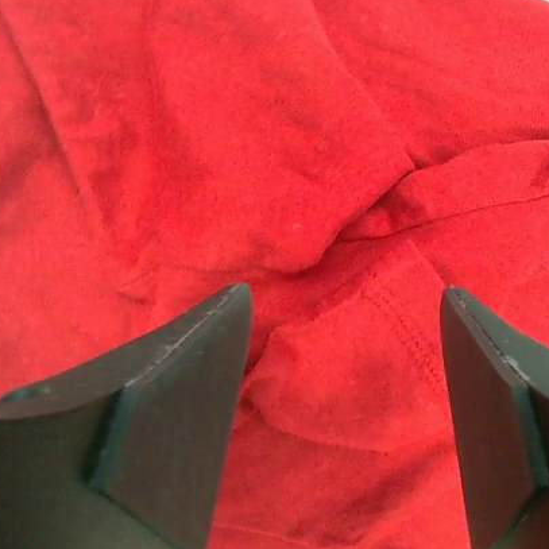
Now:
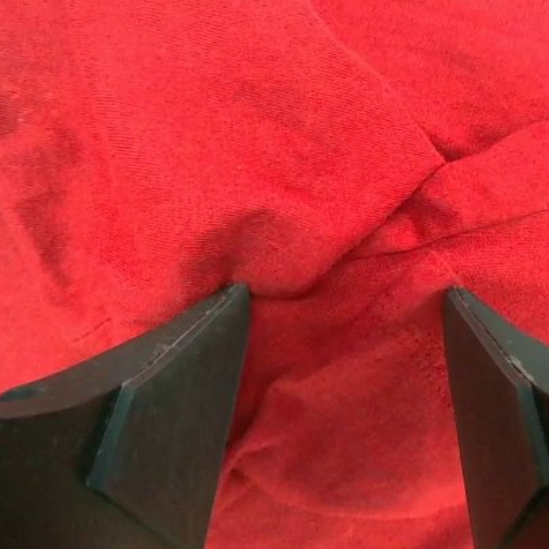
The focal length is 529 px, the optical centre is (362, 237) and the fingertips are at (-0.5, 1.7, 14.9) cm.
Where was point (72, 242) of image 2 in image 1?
[125, 208]
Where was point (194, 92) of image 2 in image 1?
[241, 100]
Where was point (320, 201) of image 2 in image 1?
[328, 187]
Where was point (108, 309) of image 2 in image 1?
[150, 263]
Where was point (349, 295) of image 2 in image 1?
[339, 268]
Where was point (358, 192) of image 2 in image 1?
[355, 182]
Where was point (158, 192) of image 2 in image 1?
[204, 173]
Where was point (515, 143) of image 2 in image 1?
[466, 158]
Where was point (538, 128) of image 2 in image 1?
[483, 149]
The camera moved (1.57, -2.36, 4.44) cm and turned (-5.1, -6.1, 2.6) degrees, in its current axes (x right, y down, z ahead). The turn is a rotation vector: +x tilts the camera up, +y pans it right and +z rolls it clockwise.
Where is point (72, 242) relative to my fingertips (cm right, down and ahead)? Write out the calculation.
In image 1: (125, 208)
Lens distortion: small
With the camera's turn undone = (125, 208) rotated by (5.1, 6.1, -2.6) degrees = (186, 172)
Shift in x = 186 - 72 = 114 px
Pixels from centre = 186 - 362 = -176 px
Depth = (focal length · move right - pixels from centre · move ahead) / shift = (529 · 1.57 - (-176) · 4.44) / 114 = (830.53 - (-781.44)) / 114 = 1611.97 / 114 = 14.1 cm
Right of the camera = (x - centre x) · depth / focal length = (72 - 362) · 14.1 / 529 = -7.7 cm
Down from the camera = (y - centre y) · depth / focal length = (242 - 237) · 14.1 / 529 = 0.1 cm
Offset = (right, down, depth) - fingertips = (-7.7, 0.1, 14.1) - (-0.5, 1.7, 14.9) = (-7.2, -1.6, -0.8) cm
Between the fingers? no
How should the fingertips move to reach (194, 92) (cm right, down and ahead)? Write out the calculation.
In image 1: (241, 100)
Lens distortion: small
With the camera's turn undone = (241, 100) rotated by (5.1, 6.1, -2.6) degrees = (289, 56)
Shift in x = 289 - 194 = 95 px
Pixels from centre = 289 - 362 = -73 px
Depth = (focal length · move right - pixels from centre · move ahead) / shift = (529 · 1.57 - (-73) · 4.44) / 95 = (830.53 - (-324.12)) / 95 = 1154.65 / 95 = 12.2 cm
Right of the camera = (x - centre x) · depth / focal length = (194 - 362) · 12.2 / 529 = -3.9 cm
Down from the camera = (y - centre y) · depth / focal length = (92 - 237) · 12.2 / 529 = -3.3 cm
Offset = (right, down, depth) - fingertips = (-3.9, -3.3, 12.2) - (-0.5, 1.7, 14.9) = (-3.4, -5.0, -2.7) cm
Between the fingers? no
